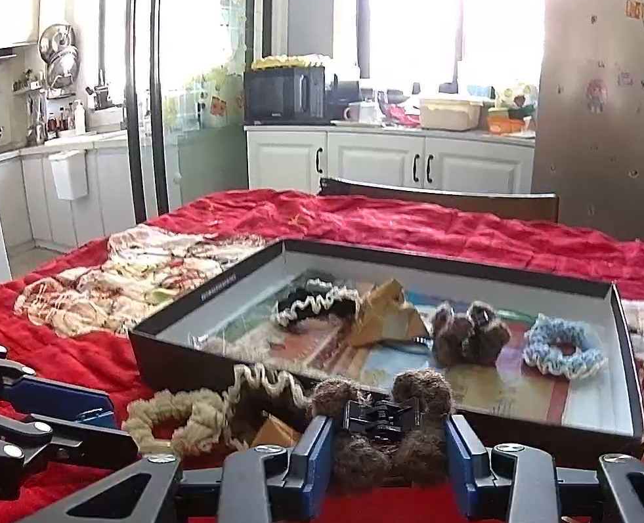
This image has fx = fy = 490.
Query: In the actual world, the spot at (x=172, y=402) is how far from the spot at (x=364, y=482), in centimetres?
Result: roughly 18.6 centimetres
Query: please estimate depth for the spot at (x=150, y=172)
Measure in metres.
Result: roughly 2.044 metres
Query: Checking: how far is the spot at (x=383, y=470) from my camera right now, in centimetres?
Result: roughly 12.3 centimetres
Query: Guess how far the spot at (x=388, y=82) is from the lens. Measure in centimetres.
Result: roughly 227.5 centimetres
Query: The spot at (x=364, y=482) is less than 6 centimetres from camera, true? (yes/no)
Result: no
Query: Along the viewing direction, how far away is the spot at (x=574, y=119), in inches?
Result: roughly 49.5 inches
